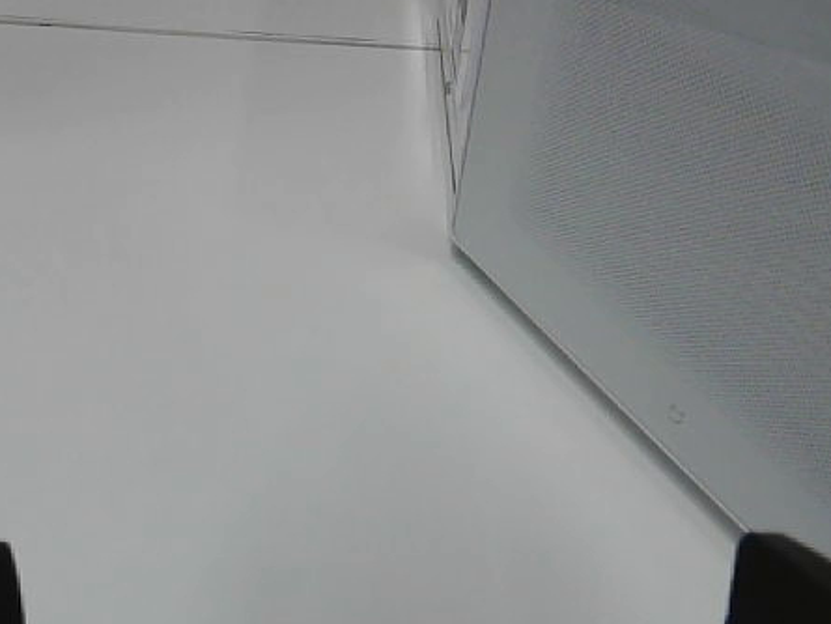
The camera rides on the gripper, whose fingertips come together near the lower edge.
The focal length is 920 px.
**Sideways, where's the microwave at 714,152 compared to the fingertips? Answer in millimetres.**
That's 129 mm right.

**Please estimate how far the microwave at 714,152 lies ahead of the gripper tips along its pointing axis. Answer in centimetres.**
Approximately 24.7 cm.

